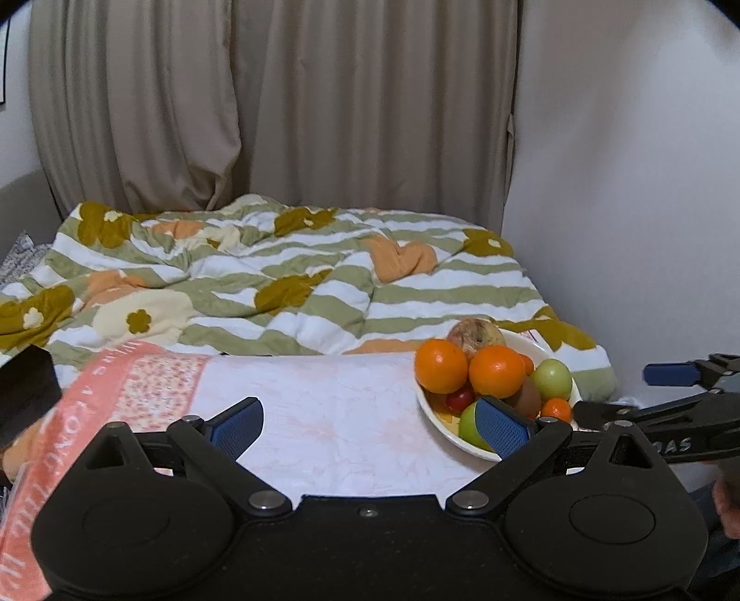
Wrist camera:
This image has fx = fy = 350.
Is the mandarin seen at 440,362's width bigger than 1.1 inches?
Yes
